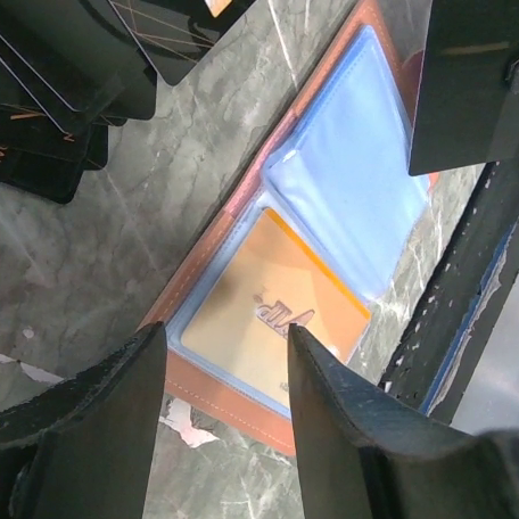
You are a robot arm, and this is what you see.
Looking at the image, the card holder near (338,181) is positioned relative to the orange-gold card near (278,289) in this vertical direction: up.
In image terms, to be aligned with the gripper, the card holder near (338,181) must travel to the left.
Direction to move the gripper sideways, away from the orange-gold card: left.
